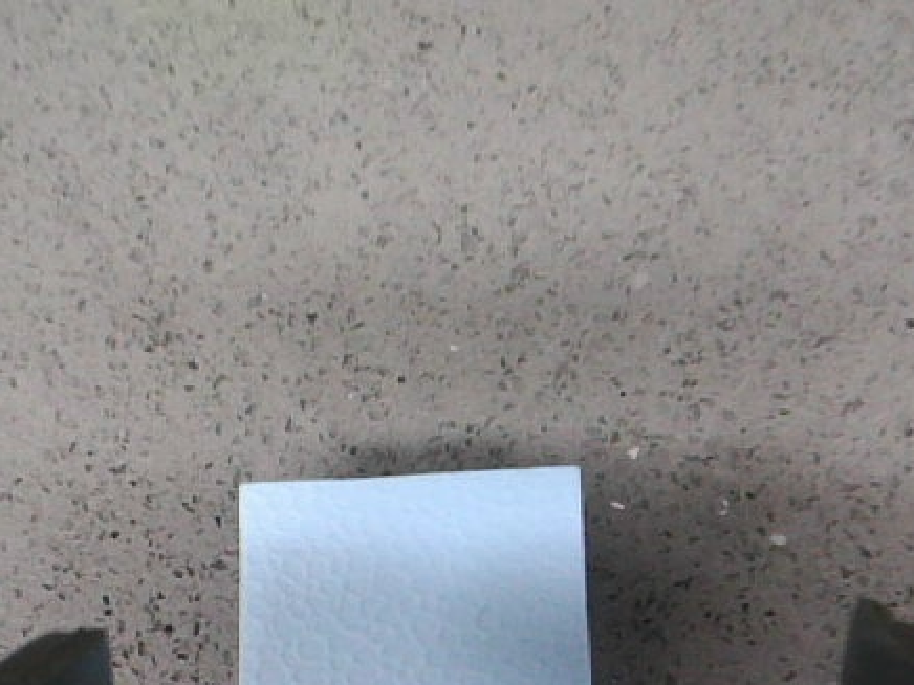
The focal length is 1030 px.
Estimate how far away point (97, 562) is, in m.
0.24
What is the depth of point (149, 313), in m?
0.26
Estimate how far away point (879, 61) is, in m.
0.26
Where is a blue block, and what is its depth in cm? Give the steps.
Pixel: (418, 681)
Edge pixels: (242, 654), (588, 646)
Size in the image = √((588 − 242)² + (654 − 646)²) = 346 px
Physical size ≈ 5.9 cm
Distance from the camera = focal length × physical size ÷ size in the image = 1030 × 5.9 ÷ 346 = 17.6 cm
